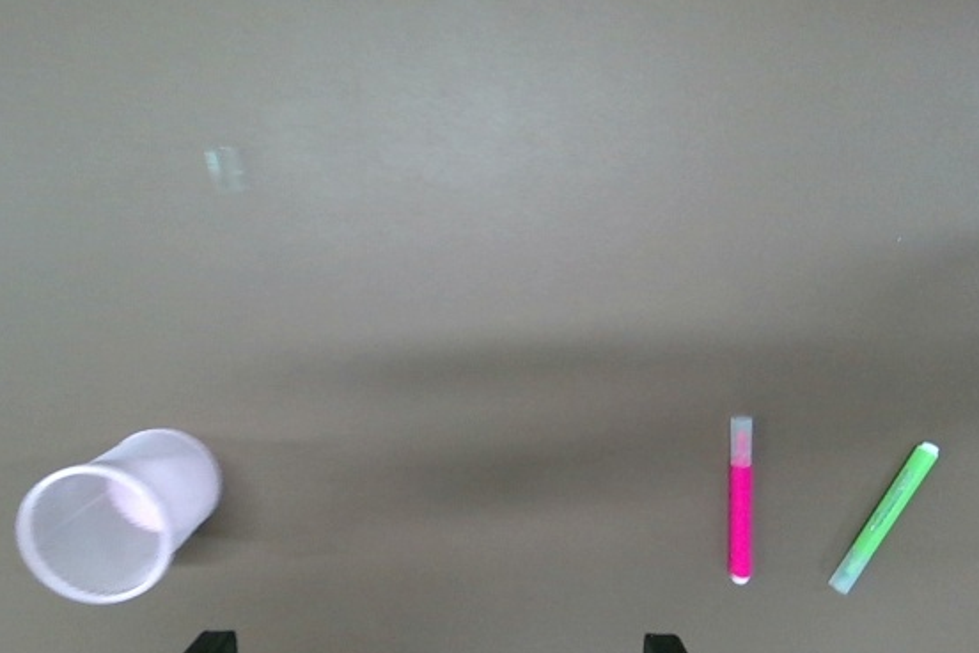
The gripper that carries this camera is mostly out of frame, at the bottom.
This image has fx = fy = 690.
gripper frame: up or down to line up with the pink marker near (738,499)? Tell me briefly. Go down.
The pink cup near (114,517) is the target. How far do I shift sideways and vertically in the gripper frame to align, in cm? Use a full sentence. It's 26.2 cm left and 6.1 cm down in the gripper's frame.
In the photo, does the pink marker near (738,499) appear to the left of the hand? no
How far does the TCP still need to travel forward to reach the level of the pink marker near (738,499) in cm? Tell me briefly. That'd be 34.9 cm.
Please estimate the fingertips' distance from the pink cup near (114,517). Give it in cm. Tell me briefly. 42.6 cm from the fingertips.
